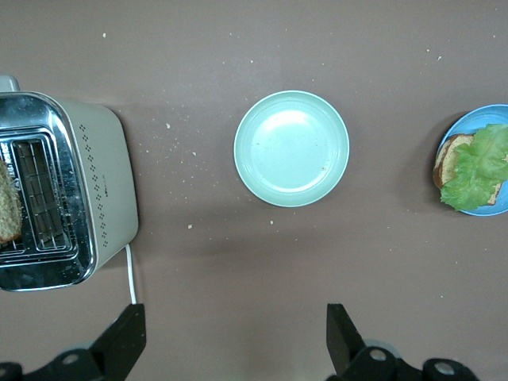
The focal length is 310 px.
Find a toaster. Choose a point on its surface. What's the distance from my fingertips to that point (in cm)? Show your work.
Where the fingertips would meet: pixel (237, 310), depth ≈ 16.4 cm
Toaster: pixel (64, 154), depth ≈ 36.3 cm
Forward = object depth - fingertip depth = 36.3 - 16.4 = 19.9 cm
Right of the fingertips ≈ -21.8 cm
Down from the fingertips ≈ -10.9 cm
Total distance = sqrt(forward^2 + right^2 + down^2) = sqrt(19.9^2 + (-21.8)^2 + (-10.9)^2) = 31.5 cm
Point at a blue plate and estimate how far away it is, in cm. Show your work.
Location: (291, 140)
Opposite edges: (291, 90), (291, 206)
Size in pixels = 206 - 90 = 116 px
Actual size ≈ 19.9 cm
Distance = focal length * actual size / size in pixels = 310 * 19.9 / 116 = 53.2 cm
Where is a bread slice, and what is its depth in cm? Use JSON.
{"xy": [11, 217], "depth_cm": 37.7}
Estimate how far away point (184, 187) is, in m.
0.56
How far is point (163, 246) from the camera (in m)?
0.58
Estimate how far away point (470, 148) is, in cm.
49.2
